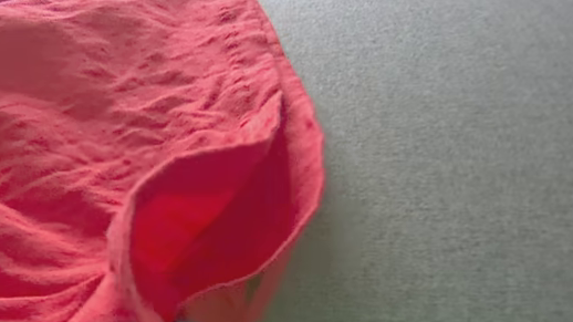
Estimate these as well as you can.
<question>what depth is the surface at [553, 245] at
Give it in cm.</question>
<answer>Approximately 17.1 centimetres.</answer>
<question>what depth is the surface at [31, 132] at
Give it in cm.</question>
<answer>Approximately 20.0 centimetres.</answer>
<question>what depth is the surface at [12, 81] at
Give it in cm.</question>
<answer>Approximately 22.4 centimetres.</answer>
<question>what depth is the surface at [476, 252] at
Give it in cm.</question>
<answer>Approximately 17.0 centimetres.</answer>
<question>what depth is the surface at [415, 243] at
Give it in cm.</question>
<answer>Approximately 17.2 centimetres.</answer>
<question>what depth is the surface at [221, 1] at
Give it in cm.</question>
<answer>Approximately 28.9 centimetres.</answer>
